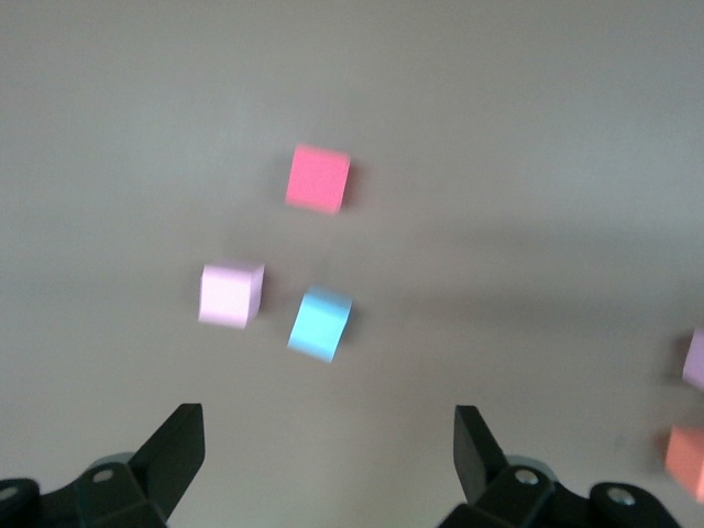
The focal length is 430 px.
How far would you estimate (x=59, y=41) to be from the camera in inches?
20.88

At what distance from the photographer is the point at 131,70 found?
1.746ft

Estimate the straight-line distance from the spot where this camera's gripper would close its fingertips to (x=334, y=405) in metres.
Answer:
0.460

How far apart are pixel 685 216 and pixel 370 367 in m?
0.446

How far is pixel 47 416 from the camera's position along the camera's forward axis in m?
0.636

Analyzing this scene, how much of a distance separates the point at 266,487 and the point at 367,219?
16.92 inches

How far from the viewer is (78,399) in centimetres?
62.8

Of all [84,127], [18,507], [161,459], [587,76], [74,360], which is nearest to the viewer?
[18,507]

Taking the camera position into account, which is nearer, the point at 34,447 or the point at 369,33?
the point at 369,33

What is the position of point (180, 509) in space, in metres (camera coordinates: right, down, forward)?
(-0.270, 0.373, 0.655)

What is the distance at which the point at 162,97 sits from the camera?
0.536 m

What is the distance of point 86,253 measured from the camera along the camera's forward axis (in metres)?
0.582

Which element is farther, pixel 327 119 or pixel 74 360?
pixel 74 360

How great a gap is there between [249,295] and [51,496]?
0.418 metres

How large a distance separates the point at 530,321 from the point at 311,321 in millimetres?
289

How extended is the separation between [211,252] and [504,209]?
387mm

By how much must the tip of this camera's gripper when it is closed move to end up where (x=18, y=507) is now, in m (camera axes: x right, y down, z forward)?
(-0.064, -0.010, -0.070)

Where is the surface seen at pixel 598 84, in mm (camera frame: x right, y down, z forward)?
(290, -220, 503)

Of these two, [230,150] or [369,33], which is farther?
[230,150]

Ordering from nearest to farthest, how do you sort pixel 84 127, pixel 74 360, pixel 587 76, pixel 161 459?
pixel 161 459 → pixel 587 76 → pixel 84 127 → pixel 74 360

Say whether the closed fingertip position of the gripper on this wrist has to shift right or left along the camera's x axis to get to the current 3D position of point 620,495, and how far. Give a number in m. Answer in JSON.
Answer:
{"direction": "right", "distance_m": 0.070}

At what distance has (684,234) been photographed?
53.1 centimetres

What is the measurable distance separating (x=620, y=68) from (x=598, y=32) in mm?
50

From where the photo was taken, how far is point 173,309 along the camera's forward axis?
1.939ft

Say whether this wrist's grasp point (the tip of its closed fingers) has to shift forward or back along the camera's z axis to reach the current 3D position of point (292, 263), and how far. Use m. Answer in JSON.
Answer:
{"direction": "forward", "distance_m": 0.404}

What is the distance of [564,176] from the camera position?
526 millimetres

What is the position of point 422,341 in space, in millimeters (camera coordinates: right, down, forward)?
(91, 98, 579)
